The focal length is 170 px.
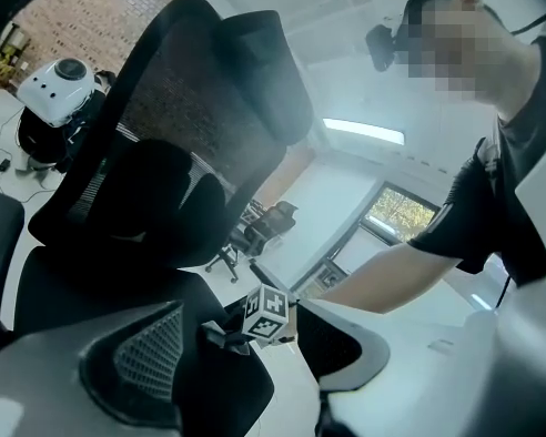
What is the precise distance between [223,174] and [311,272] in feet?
8.330

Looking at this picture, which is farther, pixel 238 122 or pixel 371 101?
pixel 371 101

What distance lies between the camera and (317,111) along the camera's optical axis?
242.9 cm

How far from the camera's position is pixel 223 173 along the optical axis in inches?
15.79

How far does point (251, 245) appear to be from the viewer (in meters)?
1.745

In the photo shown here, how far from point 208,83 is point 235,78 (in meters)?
0.068

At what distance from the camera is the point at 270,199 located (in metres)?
3.187

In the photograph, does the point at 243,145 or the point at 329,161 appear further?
the point at 329,161

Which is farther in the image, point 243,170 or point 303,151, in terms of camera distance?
point 303,151

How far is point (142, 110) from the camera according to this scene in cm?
20.1

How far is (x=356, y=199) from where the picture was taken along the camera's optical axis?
8.277ft

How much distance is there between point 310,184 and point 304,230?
0.900 m

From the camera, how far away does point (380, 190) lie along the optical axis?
2.654 meters

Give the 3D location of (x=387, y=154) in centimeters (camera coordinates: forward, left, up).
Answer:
(237.5, -182.0, 98.6)

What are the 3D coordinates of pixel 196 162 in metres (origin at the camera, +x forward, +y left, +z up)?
(0.328, 0.161, 0.124)

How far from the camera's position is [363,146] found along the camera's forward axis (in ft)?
8.626

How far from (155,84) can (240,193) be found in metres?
0.336
